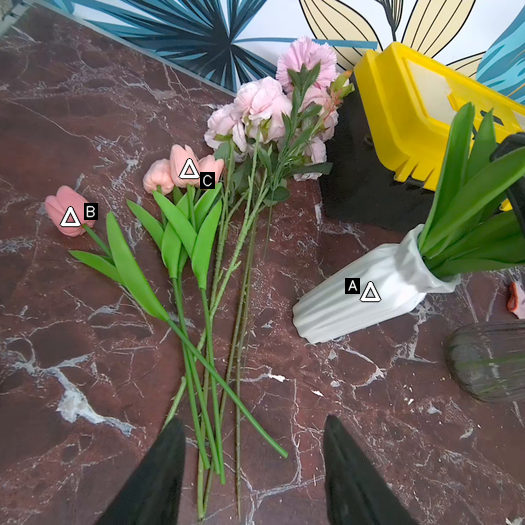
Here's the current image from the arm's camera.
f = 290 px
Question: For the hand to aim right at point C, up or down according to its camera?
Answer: Up.

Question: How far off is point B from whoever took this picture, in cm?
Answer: 28.7 cm.

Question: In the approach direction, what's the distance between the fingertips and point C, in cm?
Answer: 28.6 cm.

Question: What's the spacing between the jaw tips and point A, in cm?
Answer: 18.9 cm.

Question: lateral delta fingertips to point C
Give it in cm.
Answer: 7.4 cm left.

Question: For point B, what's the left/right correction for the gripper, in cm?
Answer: 17.9 cm left.

